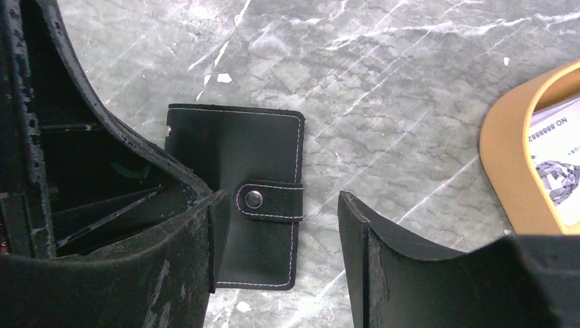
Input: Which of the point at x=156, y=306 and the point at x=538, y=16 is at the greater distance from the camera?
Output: point at x=538, y=16
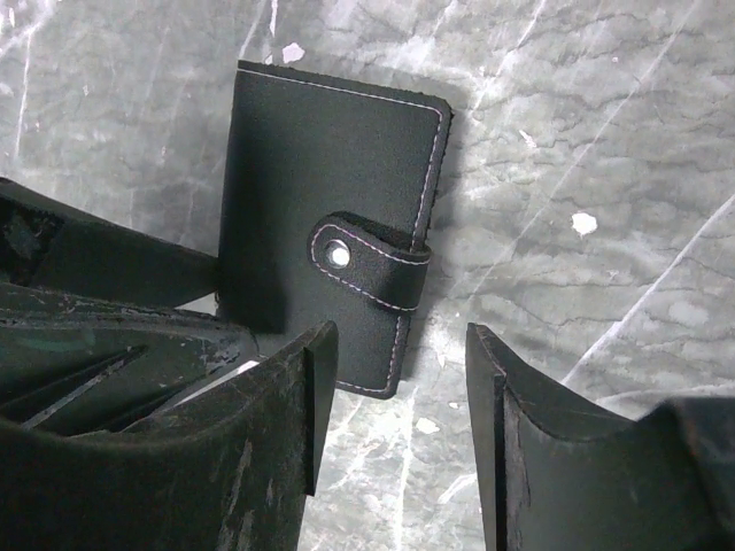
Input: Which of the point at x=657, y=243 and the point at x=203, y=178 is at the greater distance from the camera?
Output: point at x=203, y=178
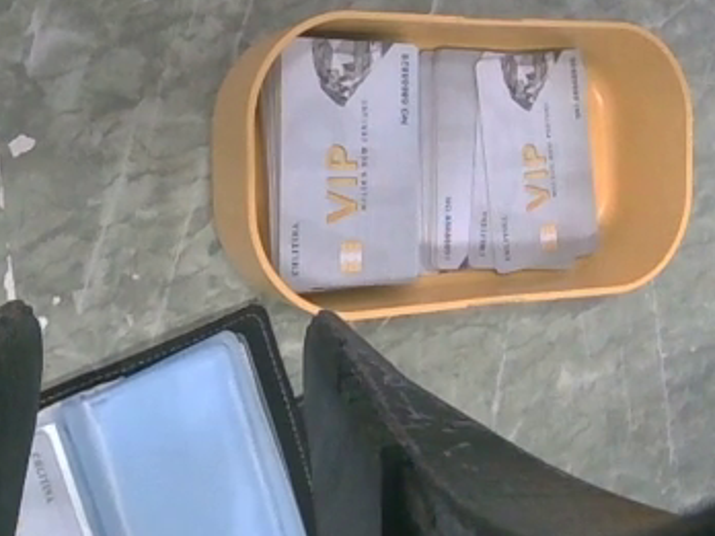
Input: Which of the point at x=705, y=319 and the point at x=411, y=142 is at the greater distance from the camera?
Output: point at x=705, y=319
